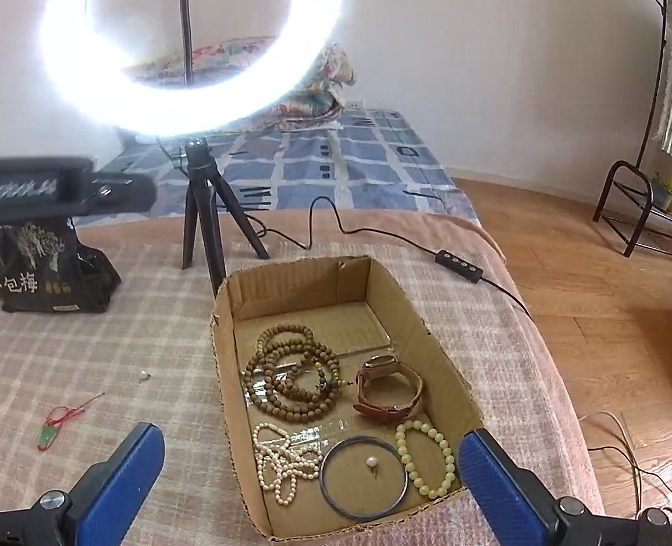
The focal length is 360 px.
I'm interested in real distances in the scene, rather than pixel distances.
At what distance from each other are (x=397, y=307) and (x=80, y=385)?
1.134 feet

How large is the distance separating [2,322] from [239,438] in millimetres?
452

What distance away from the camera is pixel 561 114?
4.684 feet

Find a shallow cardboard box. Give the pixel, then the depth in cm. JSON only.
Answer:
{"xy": [445, 360], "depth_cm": 27.4}

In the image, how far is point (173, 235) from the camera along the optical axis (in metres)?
0.528

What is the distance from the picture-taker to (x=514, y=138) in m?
1.546

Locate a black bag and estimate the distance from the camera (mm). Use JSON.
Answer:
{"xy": [38, 261], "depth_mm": 349}

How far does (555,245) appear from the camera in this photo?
4.071 ft

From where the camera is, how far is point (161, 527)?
19.8 cm

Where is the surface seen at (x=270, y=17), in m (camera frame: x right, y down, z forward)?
(-0.244, -1.091, 1.208)

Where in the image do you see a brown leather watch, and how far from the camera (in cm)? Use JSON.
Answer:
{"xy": [387, 389], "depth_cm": 31.5}

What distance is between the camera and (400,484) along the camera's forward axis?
23.8 cm

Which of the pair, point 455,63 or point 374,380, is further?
point 455,63

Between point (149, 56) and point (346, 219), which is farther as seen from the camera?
point (149, 56)

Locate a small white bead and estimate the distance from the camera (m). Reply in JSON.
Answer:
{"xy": [143, 376], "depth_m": 0.315}

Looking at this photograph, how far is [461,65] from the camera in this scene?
1.356 metres

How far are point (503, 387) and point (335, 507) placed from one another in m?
0.206

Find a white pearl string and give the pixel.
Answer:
(280,462)

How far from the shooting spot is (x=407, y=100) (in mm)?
1476

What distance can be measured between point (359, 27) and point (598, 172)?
4.826 ft

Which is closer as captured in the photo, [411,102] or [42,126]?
[42,126]

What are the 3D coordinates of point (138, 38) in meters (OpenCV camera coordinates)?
(-0.721, -0.945, 1.005)

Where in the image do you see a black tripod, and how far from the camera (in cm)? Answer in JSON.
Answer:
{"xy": [204, 209], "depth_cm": 35.9}
